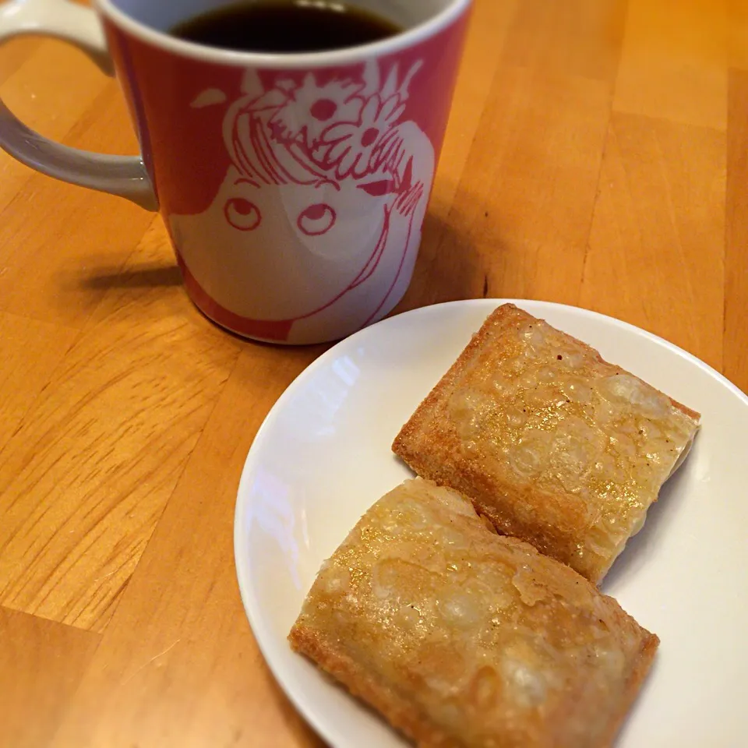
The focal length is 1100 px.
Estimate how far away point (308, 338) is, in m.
0.293
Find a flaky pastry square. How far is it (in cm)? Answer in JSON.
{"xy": [549, 439], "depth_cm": 25.8}
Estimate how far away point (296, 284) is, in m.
0.272
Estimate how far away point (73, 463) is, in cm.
27.3
